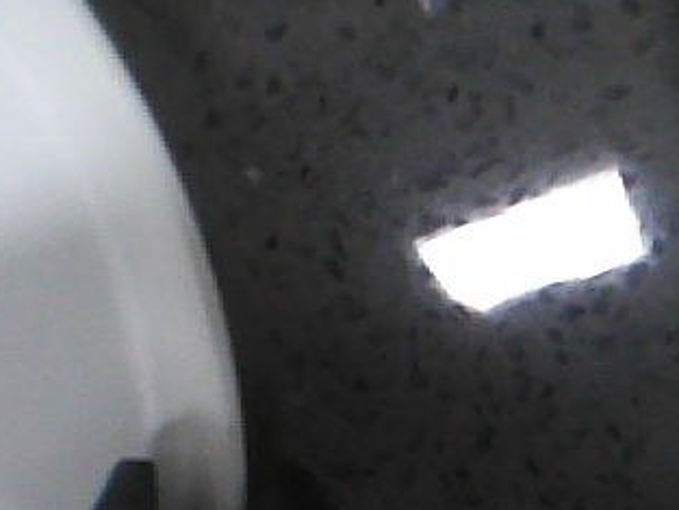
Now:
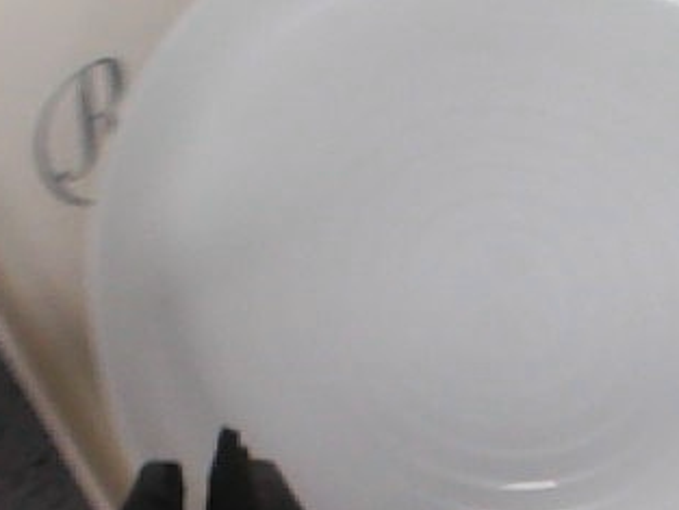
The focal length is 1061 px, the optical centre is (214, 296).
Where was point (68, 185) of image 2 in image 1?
out of view
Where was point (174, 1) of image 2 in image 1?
out of view
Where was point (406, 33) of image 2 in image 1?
out of view
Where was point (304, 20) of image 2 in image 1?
out of view
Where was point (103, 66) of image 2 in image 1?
out of view
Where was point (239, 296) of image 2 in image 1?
out of view
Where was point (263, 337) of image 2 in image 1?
out of view
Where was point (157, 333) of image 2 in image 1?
out of view
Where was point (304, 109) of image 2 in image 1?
out of view
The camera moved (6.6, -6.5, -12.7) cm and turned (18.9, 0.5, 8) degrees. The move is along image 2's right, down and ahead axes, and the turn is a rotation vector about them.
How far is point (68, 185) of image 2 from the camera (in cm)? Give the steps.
Match in image 1: out of view, so can't triangulate
Depth ≈ 25.5 cm
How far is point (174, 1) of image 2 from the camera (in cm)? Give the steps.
Match in image 1: out of view, so can't triangulate
Depth ≈ 25.6 cm
